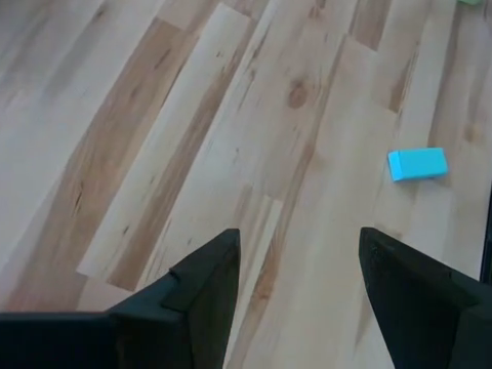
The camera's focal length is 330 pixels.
how wide would u say the teal rectangular block located at (418, 163) is
I need it in mm.
31 mm.
From where this photo was taken, how far away is the teal rectangular block located at (418, 163)? I need it in mm.
342 mm.
